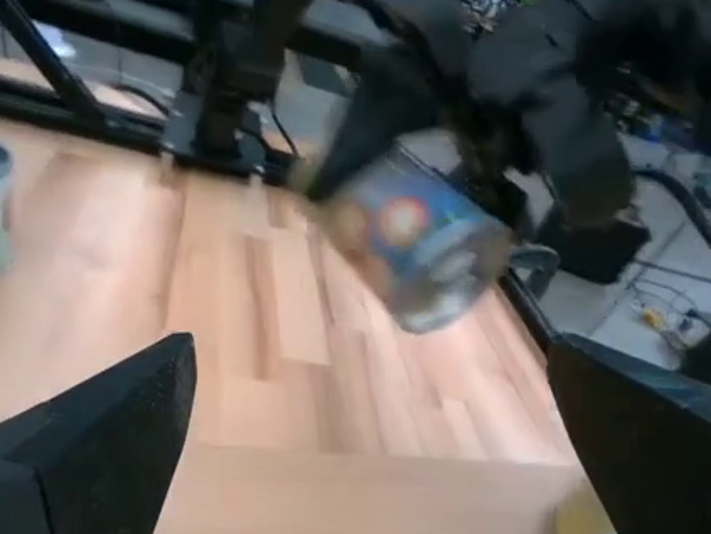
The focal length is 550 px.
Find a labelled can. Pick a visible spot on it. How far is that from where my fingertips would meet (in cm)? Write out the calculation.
Where the fingertips would meet: at (381, 354), depth ≈ 10.9 cm
Labelled can: at (425, 246), depth ≈ 23.3 cm
Ahead = object depth - fingertip depth = 23.3 - 10.9 = 12.4 cm
Right of the fingertips ≈ 3.1 cm
Down from the fingertips ≈ -2.5 cm
Straight-line distance = √(ahead² + right² + down²) = √(12.4² + 3.1² + (-2.5)²) = 13.0 cm
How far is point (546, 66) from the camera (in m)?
0.257
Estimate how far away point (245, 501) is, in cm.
28.0
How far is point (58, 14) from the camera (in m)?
0.860
